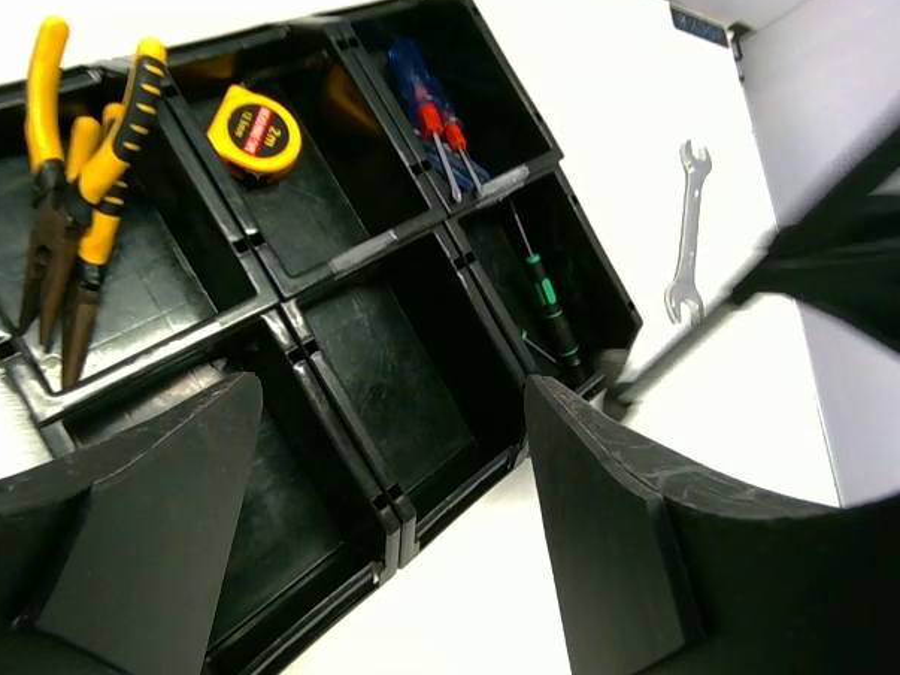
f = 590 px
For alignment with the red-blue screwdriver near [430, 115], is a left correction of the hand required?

No

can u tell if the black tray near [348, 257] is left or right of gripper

Left.

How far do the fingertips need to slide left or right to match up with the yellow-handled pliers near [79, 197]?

Something like 6.3 inches left.

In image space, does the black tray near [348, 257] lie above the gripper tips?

Yes.

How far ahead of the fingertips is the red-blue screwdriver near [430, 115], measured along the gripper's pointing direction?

11.2 inches along the approach axis.

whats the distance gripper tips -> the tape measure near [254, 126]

11.2 inches, roughly.

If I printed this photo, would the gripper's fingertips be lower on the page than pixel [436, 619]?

No.

